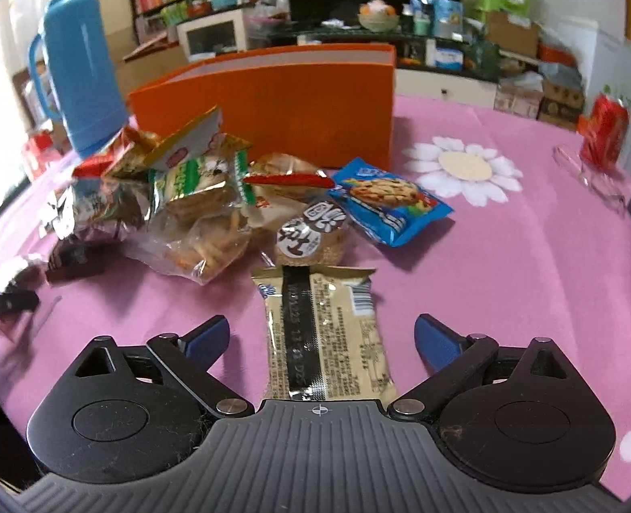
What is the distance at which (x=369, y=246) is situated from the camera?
20.5cm

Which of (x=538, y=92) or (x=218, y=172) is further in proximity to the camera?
(x=538, y=92)

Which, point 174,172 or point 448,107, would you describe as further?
point 448,107

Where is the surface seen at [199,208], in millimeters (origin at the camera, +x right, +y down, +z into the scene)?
(-73, -30, 178)

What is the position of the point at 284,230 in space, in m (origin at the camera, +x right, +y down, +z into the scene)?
(-0.019, -0.016, 0.185)

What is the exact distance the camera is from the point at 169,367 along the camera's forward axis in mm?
71

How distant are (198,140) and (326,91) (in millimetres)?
111

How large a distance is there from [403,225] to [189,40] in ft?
6.717

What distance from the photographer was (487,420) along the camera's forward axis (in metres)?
0.047

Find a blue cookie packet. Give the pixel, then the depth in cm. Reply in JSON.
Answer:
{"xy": [386, 201], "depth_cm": 19.9}

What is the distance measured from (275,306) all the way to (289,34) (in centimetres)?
172.6

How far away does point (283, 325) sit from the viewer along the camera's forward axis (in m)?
0.158

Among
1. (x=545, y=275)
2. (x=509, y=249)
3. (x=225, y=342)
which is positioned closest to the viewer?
(x=225, y=342)

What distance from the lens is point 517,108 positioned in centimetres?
116.9

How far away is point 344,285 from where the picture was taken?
172 millimetres

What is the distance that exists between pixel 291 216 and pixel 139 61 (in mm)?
1620

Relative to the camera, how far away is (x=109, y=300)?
7.40 inches

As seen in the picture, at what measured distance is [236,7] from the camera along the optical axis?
125.8 cm

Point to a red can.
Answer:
(608,129)
